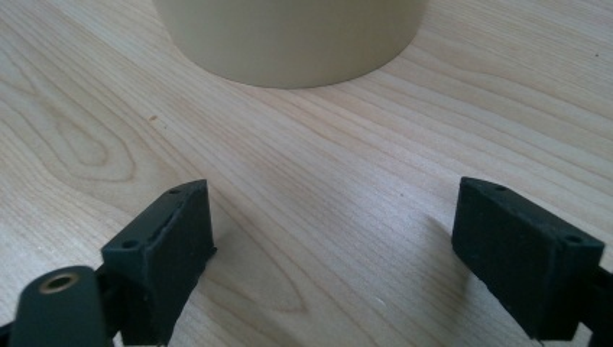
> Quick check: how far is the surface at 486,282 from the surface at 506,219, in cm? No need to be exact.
Approximately 2 centimetres.
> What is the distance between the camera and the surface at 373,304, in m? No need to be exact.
I'd estimate 0.09 metres.
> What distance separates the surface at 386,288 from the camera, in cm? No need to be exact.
I'd estimate 10 centimetres.
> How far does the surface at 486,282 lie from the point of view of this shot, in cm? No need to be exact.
Approximately 8 centimetres.
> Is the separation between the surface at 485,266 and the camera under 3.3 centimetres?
no
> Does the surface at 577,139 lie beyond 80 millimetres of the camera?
yes
